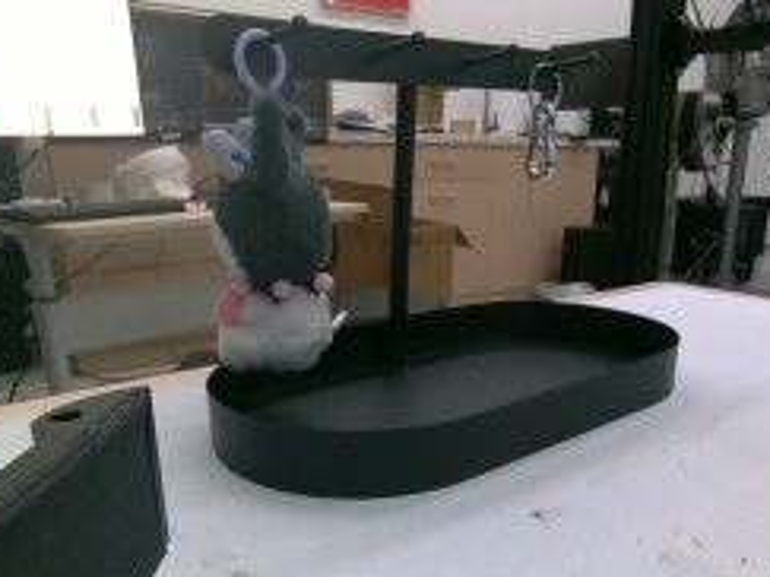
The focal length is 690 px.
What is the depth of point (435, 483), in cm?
28.2
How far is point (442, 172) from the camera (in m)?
3.069
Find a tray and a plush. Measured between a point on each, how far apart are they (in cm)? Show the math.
Tray: pixel (442, 391), depth ≈ 40.1 cm
Plush: pixel (270, 204), depth ≈ 30.8 cm
Difference in the image plane ≈ 11.7 cm
Depth difference = 40.1 − 30.8 = 9.3 cm
Straight-line distance = √(difference in the image plane² + depth difference²) = √(11.7² + 9.3²) = 14.9 cm
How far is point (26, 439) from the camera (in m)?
0.335
